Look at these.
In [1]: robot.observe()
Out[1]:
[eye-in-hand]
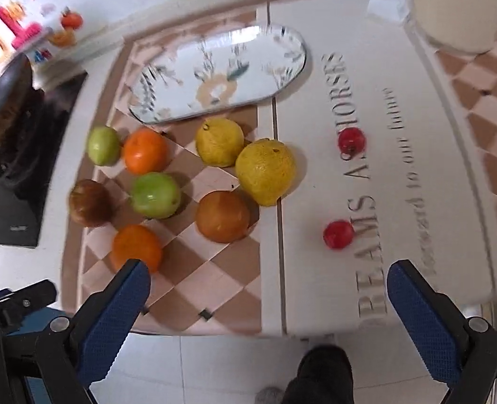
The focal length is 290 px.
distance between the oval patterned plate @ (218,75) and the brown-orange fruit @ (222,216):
24 cm.
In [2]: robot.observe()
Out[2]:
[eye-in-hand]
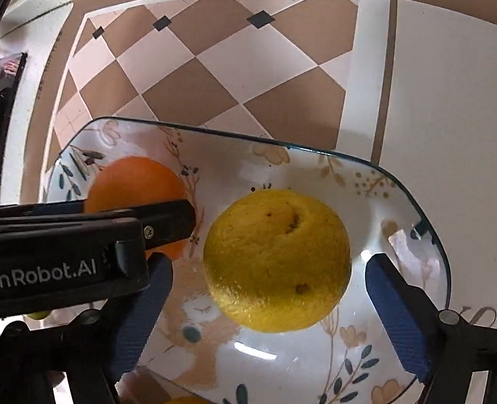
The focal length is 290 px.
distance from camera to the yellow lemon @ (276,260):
10 cm.
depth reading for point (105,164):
19 cm.
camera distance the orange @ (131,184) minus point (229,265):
3 cm.
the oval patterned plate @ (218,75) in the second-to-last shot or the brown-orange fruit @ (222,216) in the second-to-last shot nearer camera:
The brown-orange fruit.
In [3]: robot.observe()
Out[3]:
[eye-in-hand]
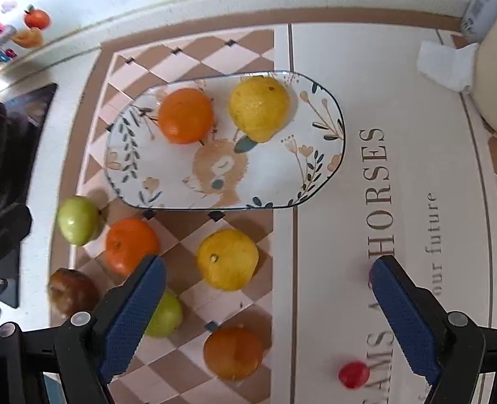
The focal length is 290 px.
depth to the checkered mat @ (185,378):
28 cm.
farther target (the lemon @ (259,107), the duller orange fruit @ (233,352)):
The lemon.
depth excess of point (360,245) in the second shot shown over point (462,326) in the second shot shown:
8 cm.
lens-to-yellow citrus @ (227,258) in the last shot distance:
25 cm.
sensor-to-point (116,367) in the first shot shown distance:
110 cm.
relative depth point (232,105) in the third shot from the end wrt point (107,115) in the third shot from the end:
-11 cm.
